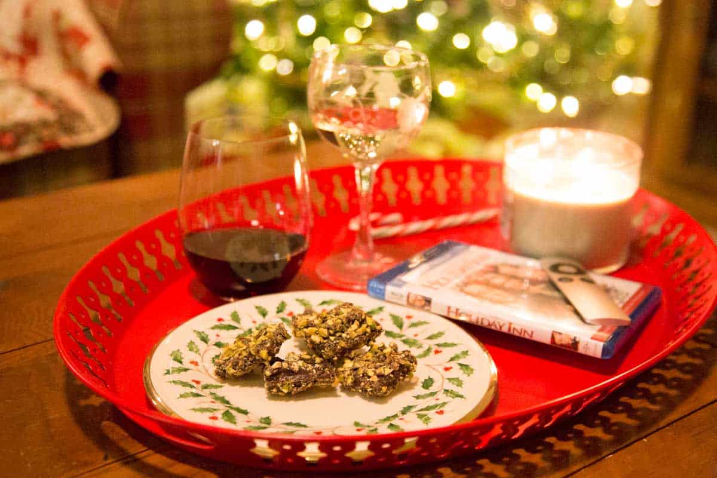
> Of pixel (168, 274) and the white plate, which lies nearer to the camera?
The white plate
> Depth check: is the candy cane in front of the red wine in glass at (245, 259) from the camera's point of view? (Y/N)
N
> What depth does the camera see the glass stem at?
About 852 mm
> how far is it the glass stem at (364, 211) to the candy cane at (434, 223)
About 85 mm
